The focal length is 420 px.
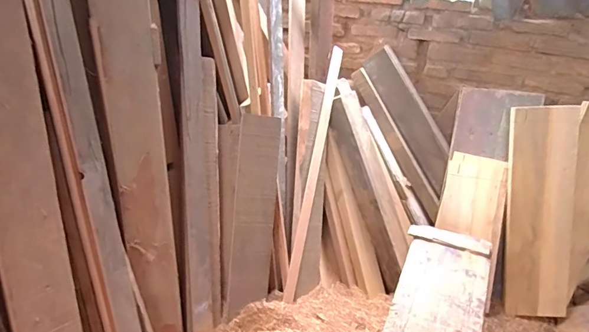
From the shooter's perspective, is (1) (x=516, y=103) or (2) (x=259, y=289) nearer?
(2) (x=259, y=289)

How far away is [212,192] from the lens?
1101 millimetres

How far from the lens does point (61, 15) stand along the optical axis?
0.754 m

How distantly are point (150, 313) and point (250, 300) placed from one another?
0.293 meters

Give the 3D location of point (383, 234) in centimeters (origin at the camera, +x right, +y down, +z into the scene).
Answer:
(30.9, 23.6, 144.6)

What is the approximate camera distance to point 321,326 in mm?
1221

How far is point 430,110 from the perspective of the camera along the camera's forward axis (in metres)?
1.630

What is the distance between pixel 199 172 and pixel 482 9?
1.052 m

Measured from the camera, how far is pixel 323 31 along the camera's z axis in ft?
4.575

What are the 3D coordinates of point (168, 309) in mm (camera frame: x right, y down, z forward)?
(-306, 350, 1018)

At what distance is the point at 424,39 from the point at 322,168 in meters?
0.607

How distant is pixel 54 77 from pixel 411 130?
121.8cm

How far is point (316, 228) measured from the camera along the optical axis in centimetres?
133.9

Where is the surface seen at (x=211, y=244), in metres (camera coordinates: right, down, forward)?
(-0.220, 0.208, 1.111)

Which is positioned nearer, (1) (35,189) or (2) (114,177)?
(1) (35,189)

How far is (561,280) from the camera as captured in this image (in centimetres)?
140.7

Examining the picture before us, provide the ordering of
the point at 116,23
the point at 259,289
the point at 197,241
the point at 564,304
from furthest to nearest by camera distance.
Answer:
the point at 564,304 → the point at 259,289 → the point at 197,241 → the point at 116,23

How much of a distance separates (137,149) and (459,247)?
2.598ft

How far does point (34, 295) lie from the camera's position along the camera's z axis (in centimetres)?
75.3

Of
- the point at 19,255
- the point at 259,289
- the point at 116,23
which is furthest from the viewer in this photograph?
the point at 259,289

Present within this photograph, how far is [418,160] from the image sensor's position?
5.304 ft

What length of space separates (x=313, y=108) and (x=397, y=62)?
435 millimetres
